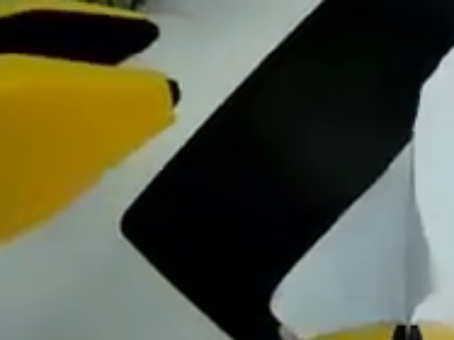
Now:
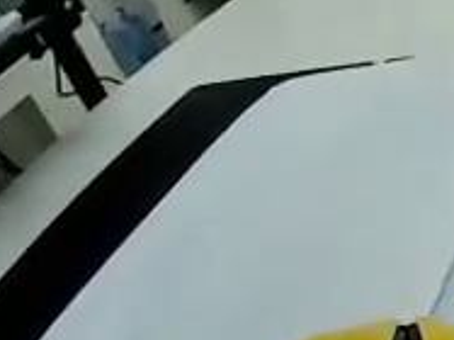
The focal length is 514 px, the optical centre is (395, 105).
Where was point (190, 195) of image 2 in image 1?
out of view
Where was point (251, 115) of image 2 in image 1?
out of view
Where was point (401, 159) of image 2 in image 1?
out of view
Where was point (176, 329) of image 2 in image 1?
out of view
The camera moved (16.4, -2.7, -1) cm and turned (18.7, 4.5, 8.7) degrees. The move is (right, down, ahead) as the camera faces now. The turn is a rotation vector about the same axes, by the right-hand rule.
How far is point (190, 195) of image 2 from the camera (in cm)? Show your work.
Match in image 1: out of view, so can't triangulate
Depth by eye ≈ 24.9 cm
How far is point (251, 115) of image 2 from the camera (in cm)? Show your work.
Match in image 1: out of view, so can't triangulate
Depth by eye ≈ 30.8 cm
